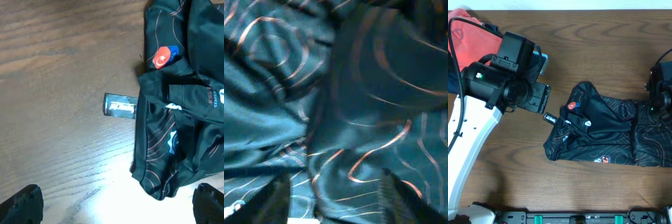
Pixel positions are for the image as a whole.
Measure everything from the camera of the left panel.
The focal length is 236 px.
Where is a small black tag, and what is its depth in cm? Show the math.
Location: (120, 105)
Opposite edges: (103, 104), (136, 108)
Apparent size = sqrt((136 - 103)^2 + (108 - 104)^2) = 33 px
Physical size ≈ 4.5 cm
Distance = focal length * physical size / apparent size = 236 * 4.5 / 33 = 32.2 cm
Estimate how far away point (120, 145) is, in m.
0.33
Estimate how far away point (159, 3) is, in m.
0.31
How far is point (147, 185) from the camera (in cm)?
33.1
